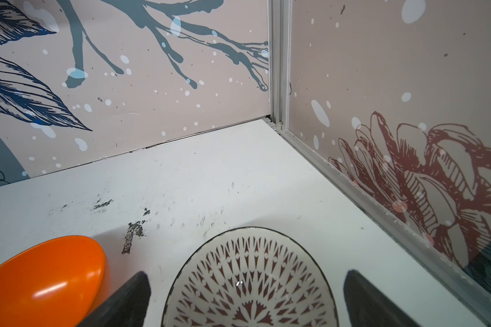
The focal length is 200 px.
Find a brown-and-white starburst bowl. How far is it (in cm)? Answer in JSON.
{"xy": [250, 295], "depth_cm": 17.6}
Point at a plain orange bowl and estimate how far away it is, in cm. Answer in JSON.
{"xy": [34, 286], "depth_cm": 17.6}
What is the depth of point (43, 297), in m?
0.177
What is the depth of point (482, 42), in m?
0.171
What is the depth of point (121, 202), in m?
0.305
